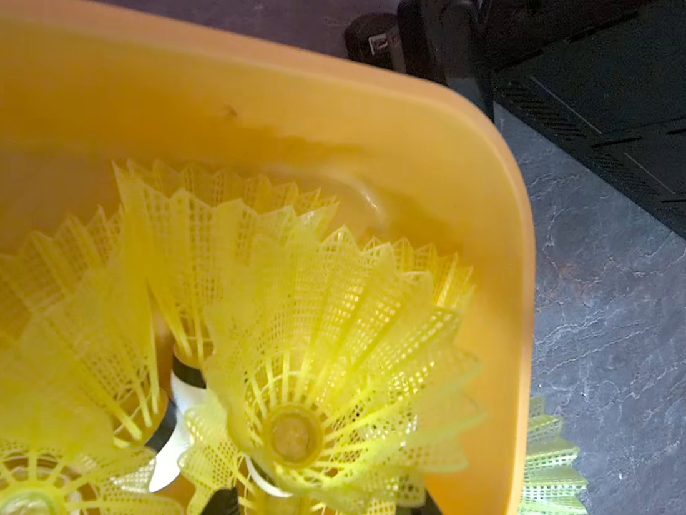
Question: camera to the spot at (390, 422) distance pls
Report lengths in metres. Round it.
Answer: Maybe 0.11 metres.

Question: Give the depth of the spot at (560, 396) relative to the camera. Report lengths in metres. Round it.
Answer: 0.27 metres from the camera.

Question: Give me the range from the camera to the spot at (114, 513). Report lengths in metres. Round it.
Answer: Depth: 0.11 metres.

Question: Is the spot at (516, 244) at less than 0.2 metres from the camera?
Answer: yes

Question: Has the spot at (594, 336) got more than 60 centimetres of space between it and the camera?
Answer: no

